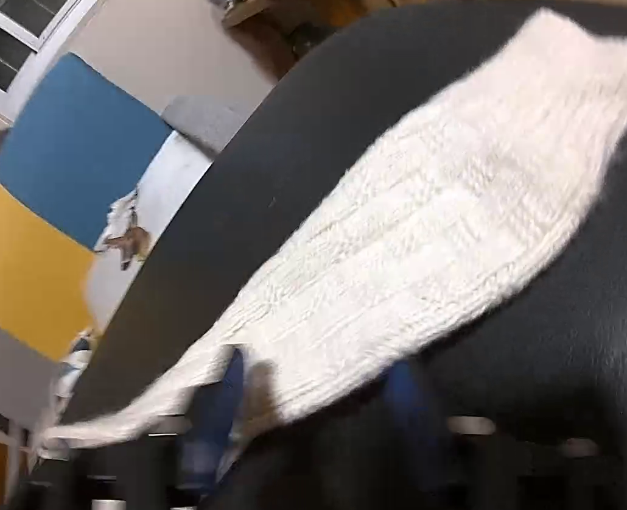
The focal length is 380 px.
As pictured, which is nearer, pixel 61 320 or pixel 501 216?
pixel 501 216

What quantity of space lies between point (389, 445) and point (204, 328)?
0.497ft

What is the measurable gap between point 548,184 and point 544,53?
7.9 centimetres

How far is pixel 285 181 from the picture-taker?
0.801ft

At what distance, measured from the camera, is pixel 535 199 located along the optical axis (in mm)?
109

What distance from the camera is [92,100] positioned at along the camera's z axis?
744 millimetres

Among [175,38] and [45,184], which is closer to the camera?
[45,184]

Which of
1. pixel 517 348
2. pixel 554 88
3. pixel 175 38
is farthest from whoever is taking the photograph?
pixel 175 38

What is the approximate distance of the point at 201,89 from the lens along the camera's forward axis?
1.082 m

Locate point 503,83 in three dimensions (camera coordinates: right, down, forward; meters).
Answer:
(0.086, -0.078, 0.140)

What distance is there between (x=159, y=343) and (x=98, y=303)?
59.7 cm

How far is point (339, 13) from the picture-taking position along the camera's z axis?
713 millimetres

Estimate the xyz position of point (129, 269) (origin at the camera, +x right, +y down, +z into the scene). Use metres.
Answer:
(-0.362, 0.028, 0.677)

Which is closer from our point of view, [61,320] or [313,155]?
[313,155]

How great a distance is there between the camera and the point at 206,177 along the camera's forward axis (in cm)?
36.4

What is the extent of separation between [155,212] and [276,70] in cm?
71.0

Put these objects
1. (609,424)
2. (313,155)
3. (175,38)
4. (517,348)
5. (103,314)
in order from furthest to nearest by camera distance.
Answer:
(175,38), (103,314), (313,155), (517,348), (609,424)

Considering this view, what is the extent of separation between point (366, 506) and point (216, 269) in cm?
18.7

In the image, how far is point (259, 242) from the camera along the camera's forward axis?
228mm

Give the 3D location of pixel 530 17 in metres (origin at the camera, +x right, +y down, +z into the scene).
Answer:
(0.121, -0.133, 0.152)

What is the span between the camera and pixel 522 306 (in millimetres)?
103

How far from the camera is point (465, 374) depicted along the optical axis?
106 mm

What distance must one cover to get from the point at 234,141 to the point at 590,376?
35.0 cm
